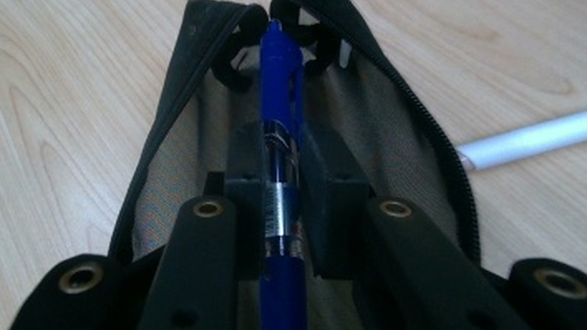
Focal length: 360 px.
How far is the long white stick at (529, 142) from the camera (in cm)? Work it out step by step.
Real span ≈ 1.2 cm
Edge pixels: (526, 128), (533, 154)
Span in pixels = √((533 - 526)² + (154 - 128)²) = 27 px
Depth = focal length · real span / span in pixels = 360 · 1.2 / 27 = 16.0 cm
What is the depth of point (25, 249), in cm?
17.9
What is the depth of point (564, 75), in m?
0.174
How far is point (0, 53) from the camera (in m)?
0.232
